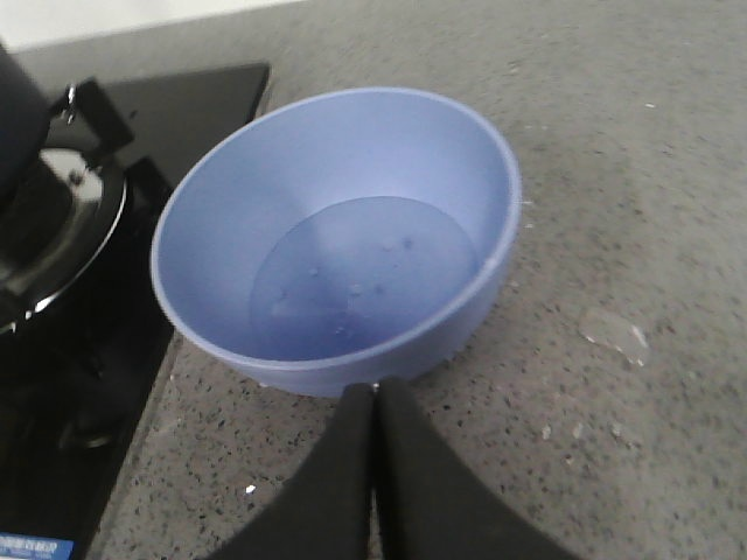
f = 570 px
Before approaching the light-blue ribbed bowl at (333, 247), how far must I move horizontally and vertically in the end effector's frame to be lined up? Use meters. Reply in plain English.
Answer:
It's 0.021m left and 0.022m down.
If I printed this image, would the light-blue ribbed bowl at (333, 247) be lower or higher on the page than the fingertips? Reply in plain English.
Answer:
In the image, the light-blue ribbed bowl at (333, 247) appears higher than the fingertips.
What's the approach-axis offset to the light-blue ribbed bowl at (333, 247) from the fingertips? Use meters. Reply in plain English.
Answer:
Still 0.179m.
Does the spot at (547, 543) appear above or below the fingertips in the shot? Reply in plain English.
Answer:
In the shot, the spot at (547, 543) is below the fingertips.
